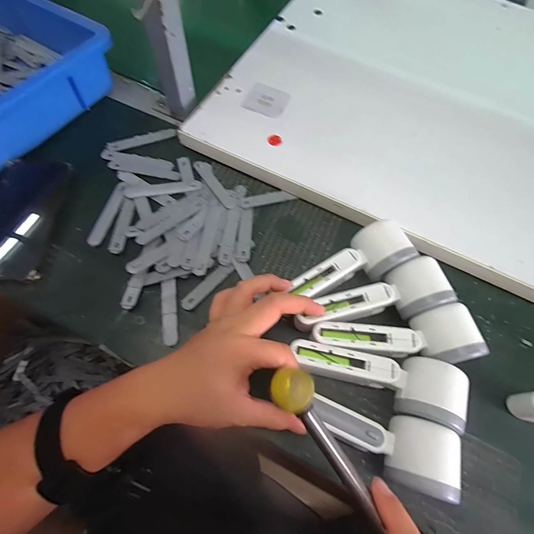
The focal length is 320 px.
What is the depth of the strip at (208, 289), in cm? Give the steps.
Edges: (184, 309), (230, 265)
Actual size ≈ 7.2 cm
Apparent size = √((230 - 184)² + (309 - 265)²) = 64 px
Distance from the camera = focal length · actual size / apparent size = 320 · 7.2 / 64 = 36.0 cm
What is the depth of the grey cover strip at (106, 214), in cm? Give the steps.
Edges: (125, 184), (90, 246)
Actual size ≈ 9.0 cm
Apparent size = √((125 - 90)² + (246 - 184)²) = 71 px
Distance from the camera = focal length · actual size / apparent size = 320 · 9.0 / 71 = 40.6 cm
